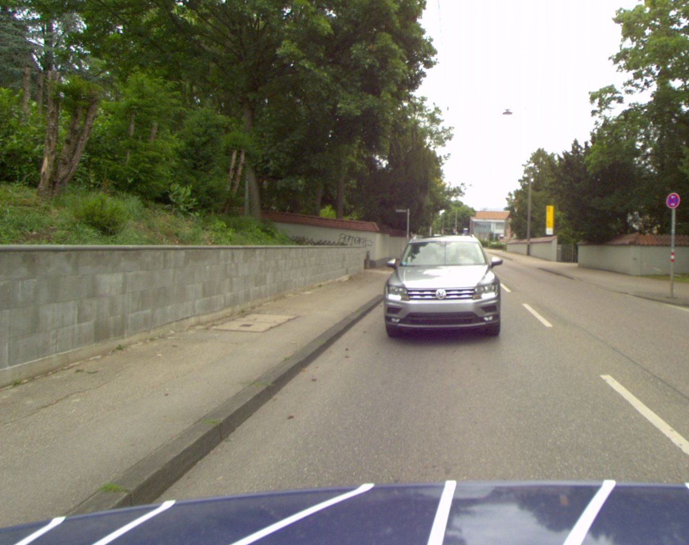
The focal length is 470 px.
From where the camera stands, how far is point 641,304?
11.5 metres

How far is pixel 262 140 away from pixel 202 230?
8.07 metres

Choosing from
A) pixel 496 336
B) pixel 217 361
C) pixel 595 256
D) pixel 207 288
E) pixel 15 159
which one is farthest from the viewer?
pixel 595 256

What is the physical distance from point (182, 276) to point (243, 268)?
203 centimetres

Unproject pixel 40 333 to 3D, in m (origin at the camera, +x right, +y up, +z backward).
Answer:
(-2.75, -0.56, -5.29)

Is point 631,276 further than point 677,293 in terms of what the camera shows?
Yes

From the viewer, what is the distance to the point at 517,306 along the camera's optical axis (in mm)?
11051

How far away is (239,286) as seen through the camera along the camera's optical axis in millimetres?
9285

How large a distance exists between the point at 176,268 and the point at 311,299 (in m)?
5.20

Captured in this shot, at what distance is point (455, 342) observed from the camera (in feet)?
24.8

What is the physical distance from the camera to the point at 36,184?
887 cm

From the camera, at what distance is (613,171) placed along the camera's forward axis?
20953mm

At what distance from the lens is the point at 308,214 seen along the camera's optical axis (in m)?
26.8

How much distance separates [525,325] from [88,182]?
915 cm

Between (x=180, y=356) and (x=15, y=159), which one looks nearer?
(x=180, y=356)

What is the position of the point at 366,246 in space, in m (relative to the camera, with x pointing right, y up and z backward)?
(1.36, 1.27, -23.53)

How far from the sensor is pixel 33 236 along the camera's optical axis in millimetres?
7768

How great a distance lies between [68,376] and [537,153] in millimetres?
59473

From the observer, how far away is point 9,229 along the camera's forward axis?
7.44m

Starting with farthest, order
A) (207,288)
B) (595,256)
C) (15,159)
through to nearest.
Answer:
(595,256), (15,159), (207,288)

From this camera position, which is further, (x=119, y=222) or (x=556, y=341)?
(x=119, y=222)

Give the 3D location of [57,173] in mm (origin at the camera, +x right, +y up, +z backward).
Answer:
(-4477, 1651, -8892)

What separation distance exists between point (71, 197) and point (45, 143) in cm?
169
